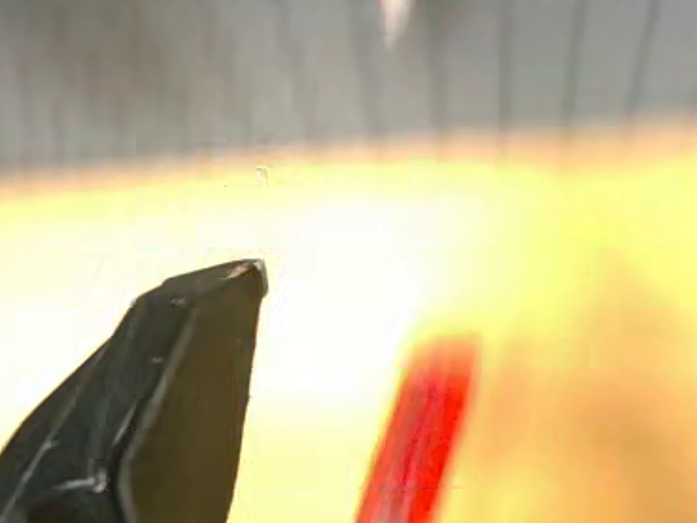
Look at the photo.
[request] does the camera sit more than 100 mm from the handle near [410, 457]
[reply] yes
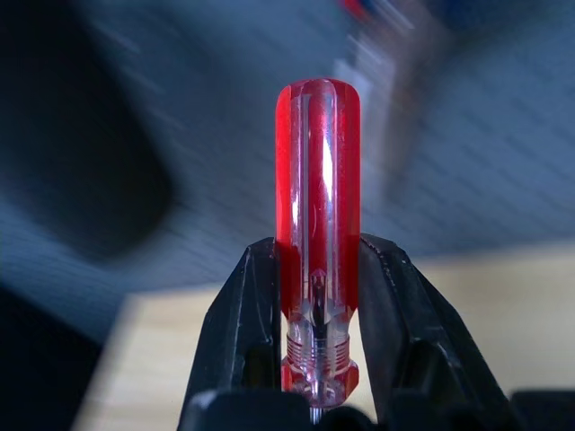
[request] does the camera sit more than 44 mm from the spot at pixel [357, 203]
[reply] yes
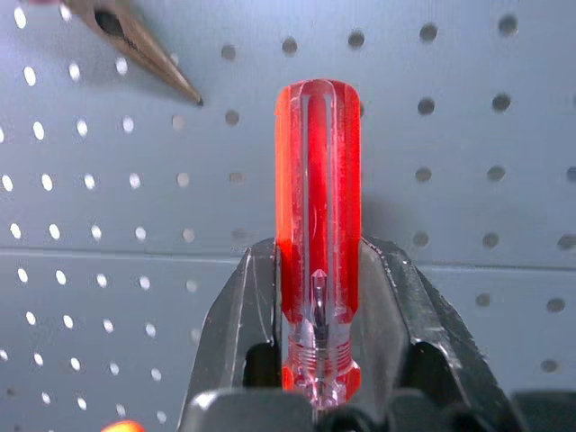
[request] does the camera sit more than 40 mm from the spot at pixel [325, 200]
[reply] yes
